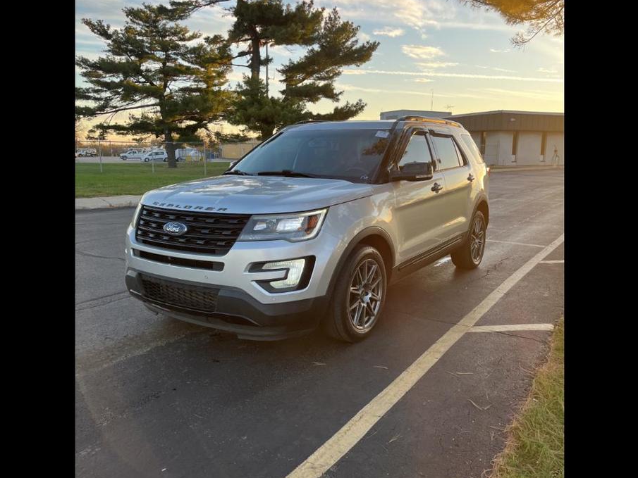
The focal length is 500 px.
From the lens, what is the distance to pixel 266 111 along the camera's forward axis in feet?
86.6

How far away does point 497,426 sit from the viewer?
293cm

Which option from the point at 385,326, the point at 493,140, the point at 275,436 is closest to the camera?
the point at 275,436

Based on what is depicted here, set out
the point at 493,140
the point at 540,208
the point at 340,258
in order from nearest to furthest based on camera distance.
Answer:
the point at 340,258 < the point at 540,208 < the point at 493,140

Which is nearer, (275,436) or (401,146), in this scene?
(275,436)

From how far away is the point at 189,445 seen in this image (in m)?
2.74

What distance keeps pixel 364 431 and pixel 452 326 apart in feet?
6.63

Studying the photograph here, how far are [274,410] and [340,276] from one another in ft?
3.83

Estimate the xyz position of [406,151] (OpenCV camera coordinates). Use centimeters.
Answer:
(87, -87, 491)

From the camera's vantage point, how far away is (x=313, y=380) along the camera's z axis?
3534 millimetres

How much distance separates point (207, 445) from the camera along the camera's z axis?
2733 millimetres

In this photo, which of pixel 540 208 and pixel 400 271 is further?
pixel 540 208

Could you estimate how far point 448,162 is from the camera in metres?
5.83

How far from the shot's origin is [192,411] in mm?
3089

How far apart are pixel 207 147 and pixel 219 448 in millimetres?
38864

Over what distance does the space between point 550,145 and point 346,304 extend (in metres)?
51.1

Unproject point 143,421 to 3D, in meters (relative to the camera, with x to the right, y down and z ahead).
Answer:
(-1.05, 1.10, 2.97)

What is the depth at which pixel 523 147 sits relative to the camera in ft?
156

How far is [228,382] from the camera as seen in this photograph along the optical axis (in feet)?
11.4

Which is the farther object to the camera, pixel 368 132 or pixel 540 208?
pixel 540 208

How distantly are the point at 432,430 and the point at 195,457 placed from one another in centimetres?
134

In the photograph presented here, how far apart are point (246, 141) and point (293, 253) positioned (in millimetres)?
32738

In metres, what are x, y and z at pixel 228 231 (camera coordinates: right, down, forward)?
(-0.64, -0.05, 3.49)
